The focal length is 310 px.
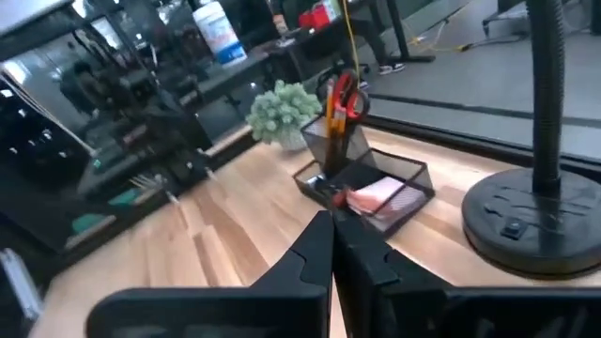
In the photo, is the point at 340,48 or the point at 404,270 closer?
the point at 404,270

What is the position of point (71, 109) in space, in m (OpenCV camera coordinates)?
(-2.401, -0.616, 3.079)

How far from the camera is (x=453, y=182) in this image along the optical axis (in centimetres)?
40.2

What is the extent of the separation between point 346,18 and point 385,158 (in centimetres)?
237.5

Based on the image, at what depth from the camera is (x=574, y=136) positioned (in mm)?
1490

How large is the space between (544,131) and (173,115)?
1.843 ft

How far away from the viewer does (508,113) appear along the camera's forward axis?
183.7 centimetres

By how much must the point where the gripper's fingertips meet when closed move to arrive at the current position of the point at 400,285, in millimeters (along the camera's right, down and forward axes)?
(7, 3, -53)

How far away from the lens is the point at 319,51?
118.83 inches

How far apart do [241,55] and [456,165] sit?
0.942m

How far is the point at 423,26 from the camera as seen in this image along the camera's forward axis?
3837mm

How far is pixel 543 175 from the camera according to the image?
29.2cm

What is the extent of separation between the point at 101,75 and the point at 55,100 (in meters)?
3.262

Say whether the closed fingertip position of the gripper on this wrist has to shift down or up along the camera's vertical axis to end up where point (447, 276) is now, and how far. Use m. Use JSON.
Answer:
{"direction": "down", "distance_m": 0.089}

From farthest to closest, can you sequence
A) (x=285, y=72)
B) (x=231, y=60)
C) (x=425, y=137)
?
(x=285, y=72) → (x=231, y=60) → (x=425, y=137)

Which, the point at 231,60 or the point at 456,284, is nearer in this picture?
the point at 456,284

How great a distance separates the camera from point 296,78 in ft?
10.662

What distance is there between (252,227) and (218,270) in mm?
88

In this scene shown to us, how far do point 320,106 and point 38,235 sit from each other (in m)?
0.688

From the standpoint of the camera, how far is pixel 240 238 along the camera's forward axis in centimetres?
49.9

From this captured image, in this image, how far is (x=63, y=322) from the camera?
20.45 inches

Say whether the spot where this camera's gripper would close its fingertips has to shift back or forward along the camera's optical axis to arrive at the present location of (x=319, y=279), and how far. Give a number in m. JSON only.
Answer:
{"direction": "back", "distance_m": 0.050}

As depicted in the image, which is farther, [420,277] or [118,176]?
[118,176]

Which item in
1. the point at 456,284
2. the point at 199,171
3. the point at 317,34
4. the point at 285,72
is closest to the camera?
the point at 456,284

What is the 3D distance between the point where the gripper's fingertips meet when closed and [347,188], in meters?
0.335

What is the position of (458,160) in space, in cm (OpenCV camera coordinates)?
(21.8, -1.3, 43.3)

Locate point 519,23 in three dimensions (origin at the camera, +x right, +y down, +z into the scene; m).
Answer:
(1.926, -1.314, 2.715)
